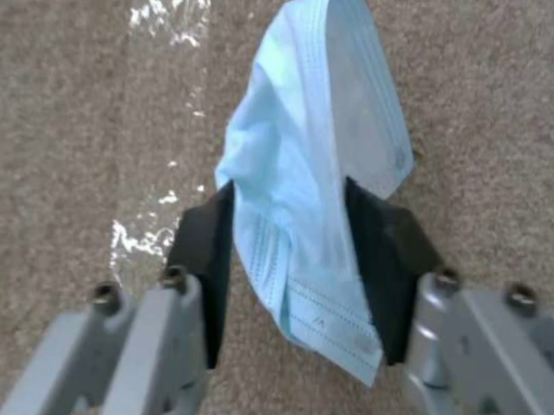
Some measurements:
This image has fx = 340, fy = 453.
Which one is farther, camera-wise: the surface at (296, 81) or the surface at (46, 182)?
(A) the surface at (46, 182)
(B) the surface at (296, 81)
A
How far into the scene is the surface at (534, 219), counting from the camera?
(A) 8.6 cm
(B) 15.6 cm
B
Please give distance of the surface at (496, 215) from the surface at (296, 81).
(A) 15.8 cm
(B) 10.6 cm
B
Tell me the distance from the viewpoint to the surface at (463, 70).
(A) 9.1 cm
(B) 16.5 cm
B
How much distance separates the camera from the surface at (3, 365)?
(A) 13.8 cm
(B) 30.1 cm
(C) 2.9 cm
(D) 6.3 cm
A
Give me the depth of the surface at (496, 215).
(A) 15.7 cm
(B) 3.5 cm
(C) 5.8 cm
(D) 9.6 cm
A
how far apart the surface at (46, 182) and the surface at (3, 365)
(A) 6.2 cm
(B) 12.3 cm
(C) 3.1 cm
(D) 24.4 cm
A
